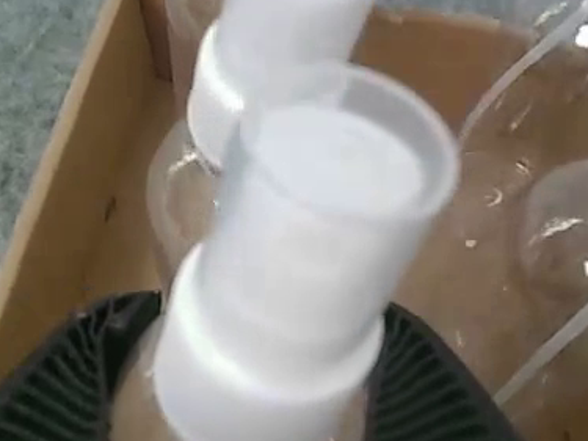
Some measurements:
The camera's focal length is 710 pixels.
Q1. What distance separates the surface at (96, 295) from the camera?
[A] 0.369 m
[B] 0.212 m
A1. [B] 0.212 m

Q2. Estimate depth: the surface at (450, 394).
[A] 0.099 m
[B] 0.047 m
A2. [A] 0.099 m

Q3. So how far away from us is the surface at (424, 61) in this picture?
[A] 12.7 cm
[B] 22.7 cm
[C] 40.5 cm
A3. [B] 22.7 cm

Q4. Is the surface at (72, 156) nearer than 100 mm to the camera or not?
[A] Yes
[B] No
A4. [B] No

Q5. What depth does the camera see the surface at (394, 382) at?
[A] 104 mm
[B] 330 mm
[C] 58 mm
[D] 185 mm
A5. [A] 104 mm

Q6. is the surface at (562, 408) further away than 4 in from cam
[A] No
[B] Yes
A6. [B] Yes

